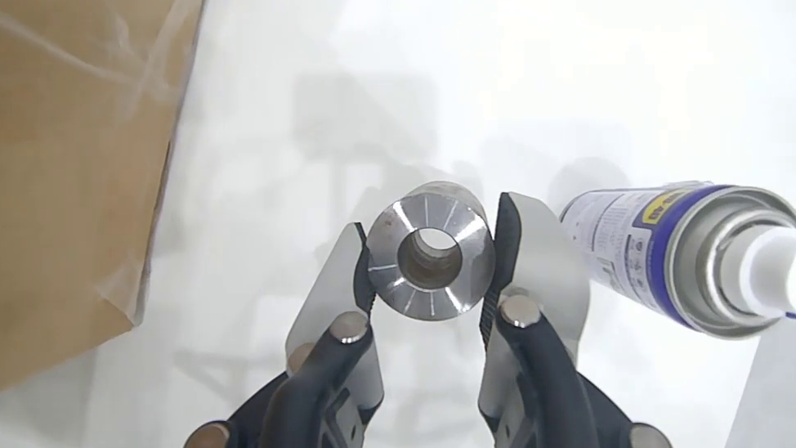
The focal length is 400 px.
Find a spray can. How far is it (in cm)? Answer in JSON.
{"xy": [664, 257], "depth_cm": 11.2}
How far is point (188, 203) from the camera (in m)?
0.197
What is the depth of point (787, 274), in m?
0.086
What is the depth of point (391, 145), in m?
0.195
